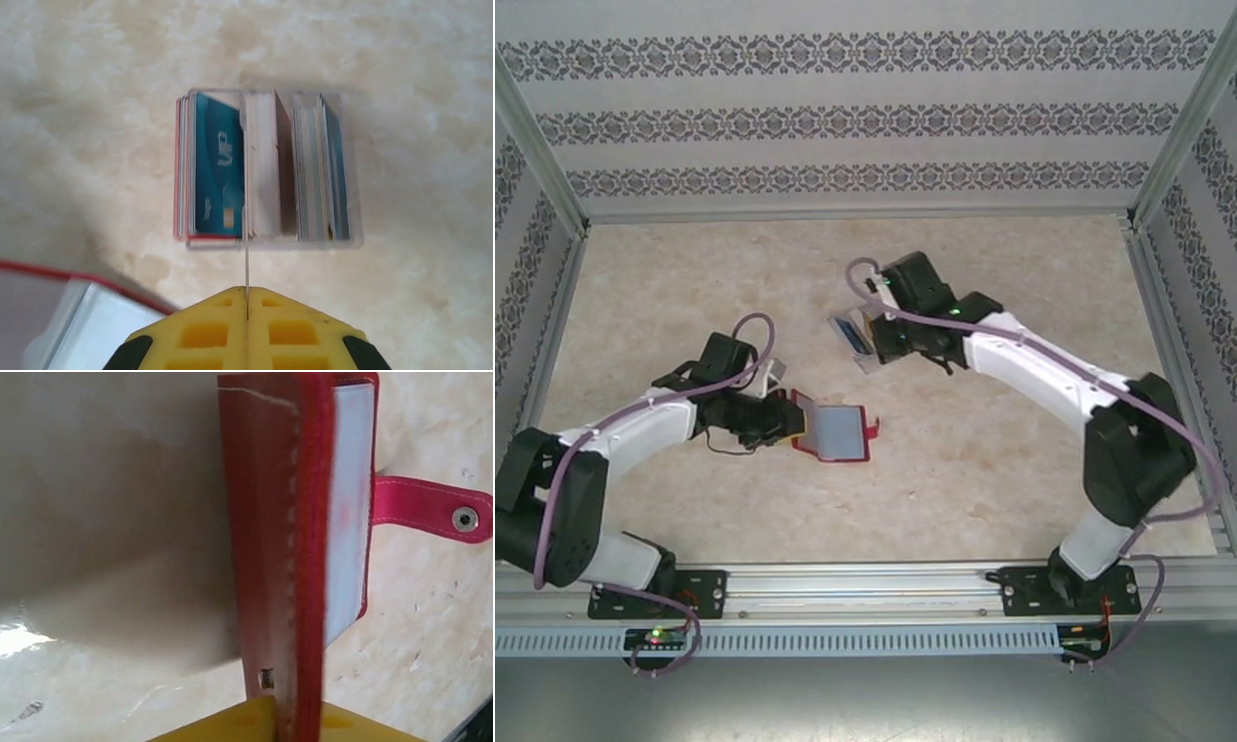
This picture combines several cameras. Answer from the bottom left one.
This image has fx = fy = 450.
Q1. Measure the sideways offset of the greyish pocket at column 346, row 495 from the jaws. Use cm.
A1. Lining my fingers up with the greyish pocket at column 346, row 495 takes a sideways move of 1.8 cm right.

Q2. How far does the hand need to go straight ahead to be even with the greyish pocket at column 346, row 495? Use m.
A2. The remaining forward travel before the fingers are even with the greyish pocket at column 346, row 495 is 0.075 m.

